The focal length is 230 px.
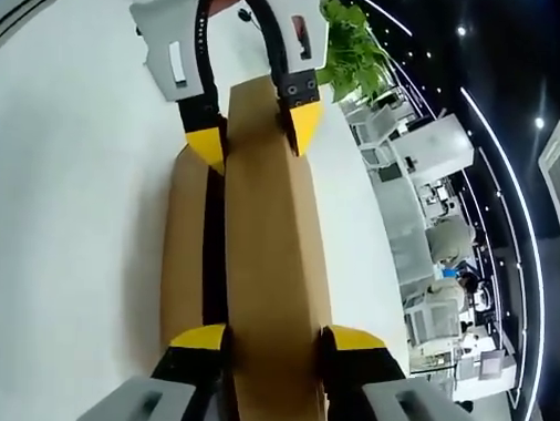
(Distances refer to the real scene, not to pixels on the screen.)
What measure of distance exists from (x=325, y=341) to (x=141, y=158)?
0.25 m

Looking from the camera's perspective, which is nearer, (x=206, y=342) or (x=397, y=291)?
(x=206, y=342)

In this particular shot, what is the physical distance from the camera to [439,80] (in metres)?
3.58

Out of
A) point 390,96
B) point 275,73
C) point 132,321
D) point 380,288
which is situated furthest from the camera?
point 390,96

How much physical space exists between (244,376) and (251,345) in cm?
1.7

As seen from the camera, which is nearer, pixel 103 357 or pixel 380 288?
pixel 103 357

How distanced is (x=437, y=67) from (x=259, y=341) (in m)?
5.68

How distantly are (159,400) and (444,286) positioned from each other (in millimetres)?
2605

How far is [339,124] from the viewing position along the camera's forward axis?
37.07 inches

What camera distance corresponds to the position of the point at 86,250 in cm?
15.1

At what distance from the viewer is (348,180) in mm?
719

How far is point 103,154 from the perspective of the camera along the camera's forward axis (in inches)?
7.47

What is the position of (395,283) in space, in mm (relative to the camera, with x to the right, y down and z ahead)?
(450, 272, 792)

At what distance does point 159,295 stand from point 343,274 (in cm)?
38.9

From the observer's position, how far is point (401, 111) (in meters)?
4.58

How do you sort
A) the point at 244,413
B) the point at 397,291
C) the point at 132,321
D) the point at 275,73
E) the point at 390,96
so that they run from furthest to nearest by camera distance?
the point at 390,96, the point at 397,291, the point at 132,321, the point at 275,73, the point at 244,413

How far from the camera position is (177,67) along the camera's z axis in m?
0.10

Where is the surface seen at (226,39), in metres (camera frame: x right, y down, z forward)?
(-0.137, -0.471, 0.501)

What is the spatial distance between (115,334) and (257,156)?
188 mm

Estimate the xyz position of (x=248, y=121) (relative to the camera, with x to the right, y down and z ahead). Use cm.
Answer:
(-2.3, -6.7, 16.4)

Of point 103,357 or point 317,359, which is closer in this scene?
point 317,359

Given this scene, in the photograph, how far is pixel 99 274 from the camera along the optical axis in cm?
15.3

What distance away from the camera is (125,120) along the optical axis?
0.726ft
